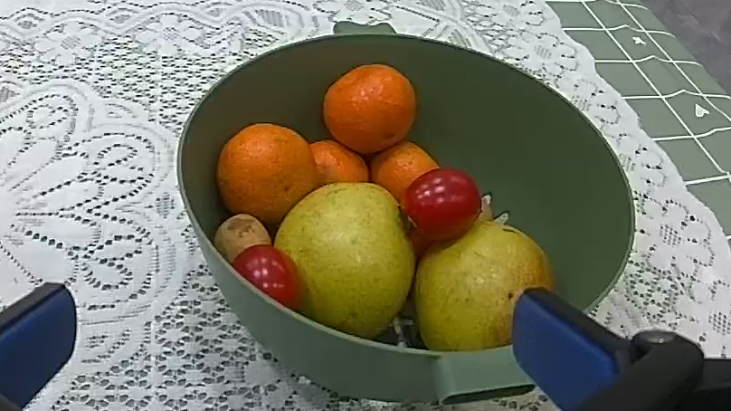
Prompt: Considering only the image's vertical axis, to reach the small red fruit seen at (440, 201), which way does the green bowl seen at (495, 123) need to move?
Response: down

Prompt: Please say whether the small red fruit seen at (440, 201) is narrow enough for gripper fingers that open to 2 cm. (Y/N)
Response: N

